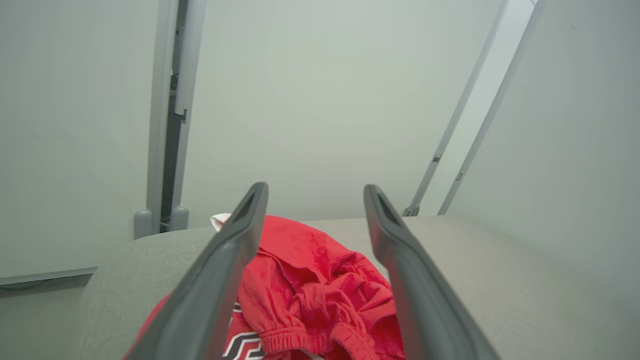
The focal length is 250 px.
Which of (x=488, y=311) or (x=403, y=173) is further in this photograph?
(x=403, y=173)

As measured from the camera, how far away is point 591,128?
0.695m

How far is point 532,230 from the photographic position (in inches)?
32.12

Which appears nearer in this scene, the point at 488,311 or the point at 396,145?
the point at 488,311

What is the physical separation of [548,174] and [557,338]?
63.9 centimetres

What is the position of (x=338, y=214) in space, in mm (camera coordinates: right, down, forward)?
(85, 154, 1025)

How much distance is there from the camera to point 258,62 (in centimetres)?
58.8

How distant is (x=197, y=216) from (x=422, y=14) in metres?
0.938

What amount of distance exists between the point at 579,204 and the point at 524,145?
25.9cm

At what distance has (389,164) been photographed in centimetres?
105.2

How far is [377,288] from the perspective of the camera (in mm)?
259

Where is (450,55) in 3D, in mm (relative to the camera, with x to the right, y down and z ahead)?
(517, -475, 940)

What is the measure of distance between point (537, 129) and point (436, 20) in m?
0.521

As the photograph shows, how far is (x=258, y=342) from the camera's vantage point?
20.8cm

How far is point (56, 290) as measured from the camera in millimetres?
575

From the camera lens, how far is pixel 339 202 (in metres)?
0.991

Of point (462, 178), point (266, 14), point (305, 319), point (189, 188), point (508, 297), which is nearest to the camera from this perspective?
point (305, 319)

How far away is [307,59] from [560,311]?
0.781 metres

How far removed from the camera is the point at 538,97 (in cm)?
83.8

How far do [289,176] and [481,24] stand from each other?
0.975 m

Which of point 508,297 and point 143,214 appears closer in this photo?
point 508,297

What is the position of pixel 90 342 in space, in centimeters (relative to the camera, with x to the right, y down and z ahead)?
(-22.4, 16.3, 22.6)

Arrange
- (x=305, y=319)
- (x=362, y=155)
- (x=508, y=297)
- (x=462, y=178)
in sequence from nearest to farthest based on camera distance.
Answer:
1. (x=305, y=319)
2. (x=508, y=297)
3. (x=362, y=155)
4. (x=462, y=178)
